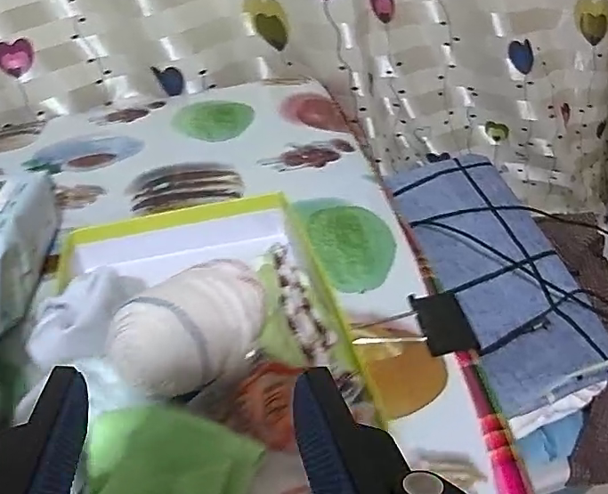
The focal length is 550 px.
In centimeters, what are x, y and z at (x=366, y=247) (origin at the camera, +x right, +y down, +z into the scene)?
(4.4, 0.1, 38.5)

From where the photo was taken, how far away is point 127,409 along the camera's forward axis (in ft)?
0.66

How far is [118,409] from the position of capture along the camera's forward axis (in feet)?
0.70

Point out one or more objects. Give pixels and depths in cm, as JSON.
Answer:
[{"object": "box", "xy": [181, 217], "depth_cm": 36.6}, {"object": "folded blue cloth", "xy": [492, 262], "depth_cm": 62.8}]

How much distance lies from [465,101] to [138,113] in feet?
1.46

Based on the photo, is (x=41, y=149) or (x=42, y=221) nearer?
(x=42, y=221)

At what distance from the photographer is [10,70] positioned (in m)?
0.57

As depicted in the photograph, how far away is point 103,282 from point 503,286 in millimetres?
486

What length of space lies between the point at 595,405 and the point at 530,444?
9.6 centimetres

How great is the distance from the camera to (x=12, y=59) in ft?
1.85

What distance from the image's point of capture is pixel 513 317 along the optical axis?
581 mm

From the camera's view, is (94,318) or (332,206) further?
(332,206)

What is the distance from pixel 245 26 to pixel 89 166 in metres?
0.28

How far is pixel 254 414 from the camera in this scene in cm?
20.6

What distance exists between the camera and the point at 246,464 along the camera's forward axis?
180 mm

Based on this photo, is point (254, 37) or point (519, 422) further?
point (254, 37)

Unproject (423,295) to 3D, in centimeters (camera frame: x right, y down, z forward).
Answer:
(7.7, 3.1, 34.4)

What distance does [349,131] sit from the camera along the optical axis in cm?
53.6
